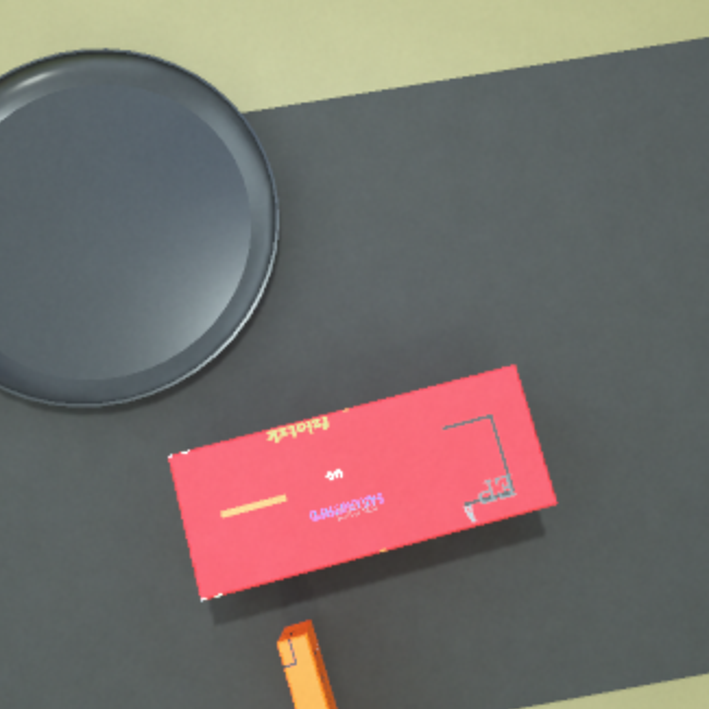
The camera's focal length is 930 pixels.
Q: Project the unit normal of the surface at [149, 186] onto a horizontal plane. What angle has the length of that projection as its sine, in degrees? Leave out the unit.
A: 0
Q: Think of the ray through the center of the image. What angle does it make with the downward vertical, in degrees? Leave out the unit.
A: 10
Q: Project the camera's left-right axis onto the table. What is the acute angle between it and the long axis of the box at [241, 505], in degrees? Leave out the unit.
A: 15
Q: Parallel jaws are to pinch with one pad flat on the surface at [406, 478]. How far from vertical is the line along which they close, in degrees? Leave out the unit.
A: 0
